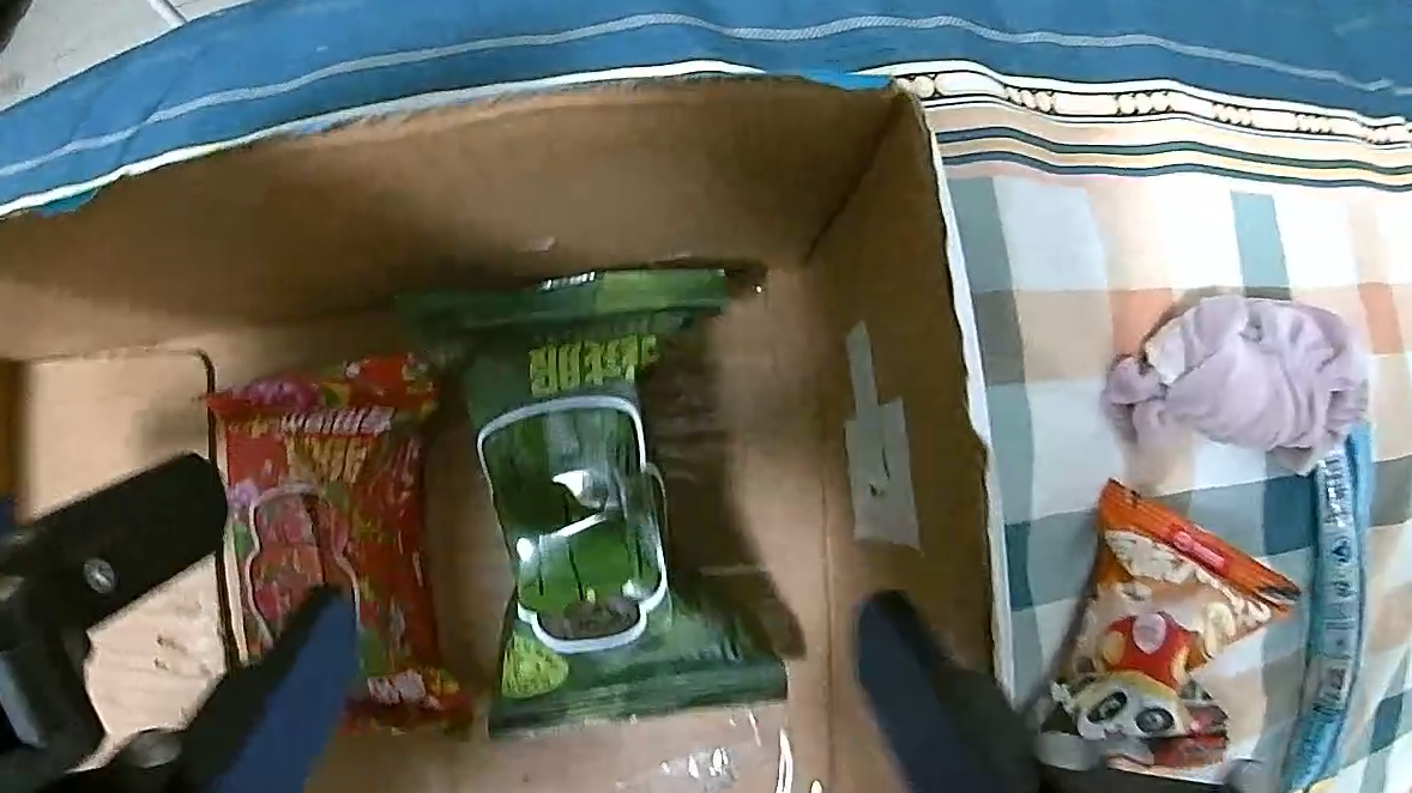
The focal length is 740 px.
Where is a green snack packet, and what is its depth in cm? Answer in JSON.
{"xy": [605, 631], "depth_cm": 16.5}
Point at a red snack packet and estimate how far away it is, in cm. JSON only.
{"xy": [319, 453], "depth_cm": 19.2}
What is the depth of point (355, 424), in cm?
19.1
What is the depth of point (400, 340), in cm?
22.1
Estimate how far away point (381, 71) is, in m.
0.233
